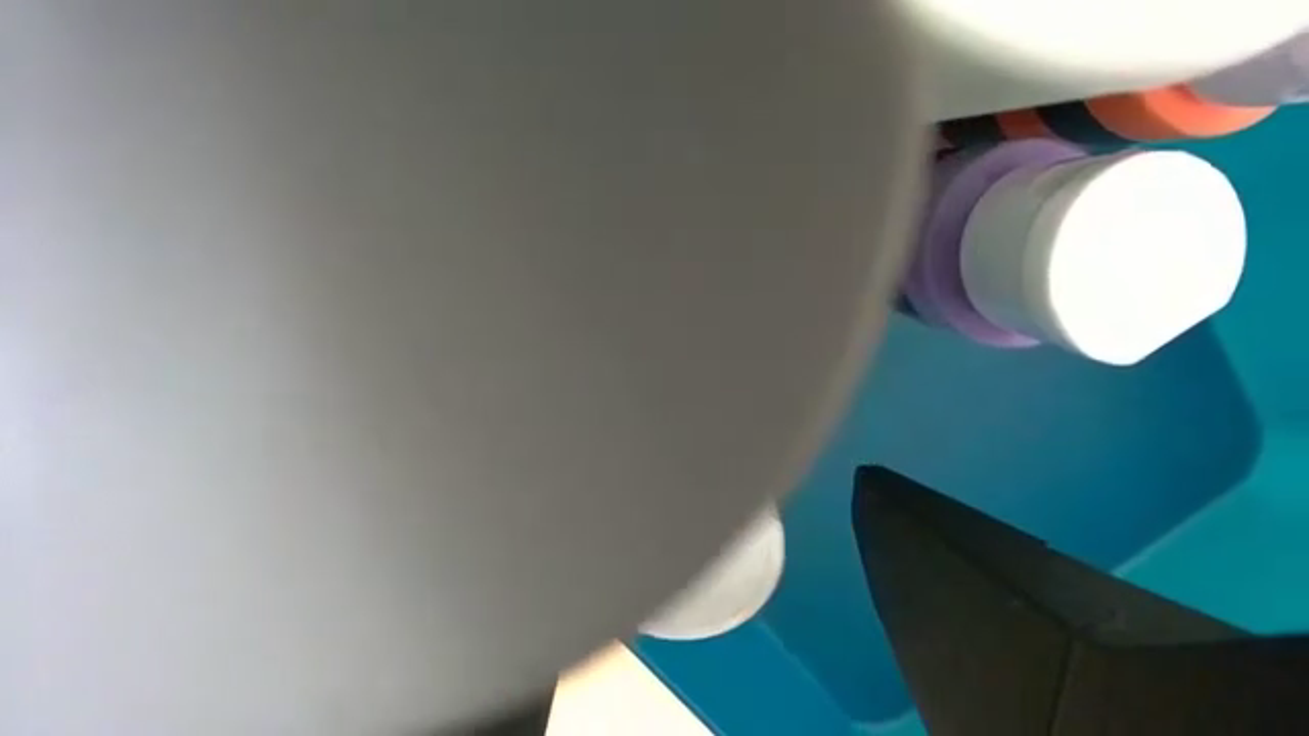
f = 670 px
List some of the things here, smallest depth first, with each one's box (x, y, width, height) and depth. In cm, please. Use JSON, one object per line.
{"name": "white round cap", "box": [961, 151, 285, 215], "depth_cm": 8.1}
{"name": "orange bottle", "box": [939, 84, 337, 63], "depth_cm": 10.3}
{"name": "purple bottle white cap", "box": [902, 139, 184, 209], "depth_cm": 10.5}
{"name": "blue plastic bin", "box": [636, 108, 673, 628], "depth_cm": 21.4}

